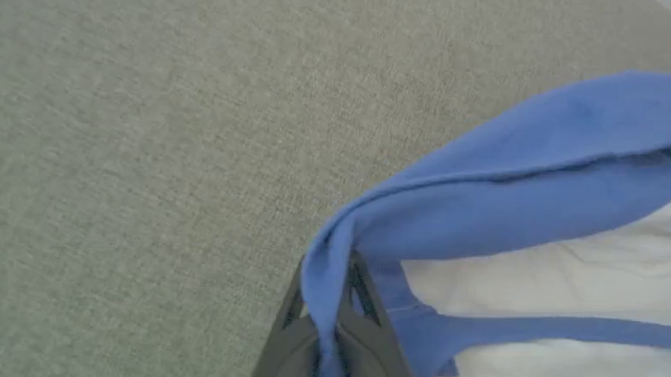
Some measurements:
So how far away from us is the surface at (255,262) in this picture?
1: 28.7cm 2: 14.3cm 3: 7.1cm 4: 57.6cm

2: 14.3cm

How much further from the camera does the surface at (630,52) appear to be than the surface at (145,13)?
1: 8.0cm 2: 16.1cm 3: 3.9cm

1: 8.0cm

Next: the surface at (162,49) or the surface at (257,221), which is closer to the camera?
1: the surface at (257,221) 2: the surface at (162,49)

1: the surface at (257,221)

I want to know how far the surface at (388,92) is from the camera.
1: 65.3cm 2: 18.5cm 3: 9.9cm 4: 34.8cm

2: 18.5cm

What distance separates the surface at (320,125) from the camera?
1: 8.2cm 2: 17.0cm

2: 17.0cm

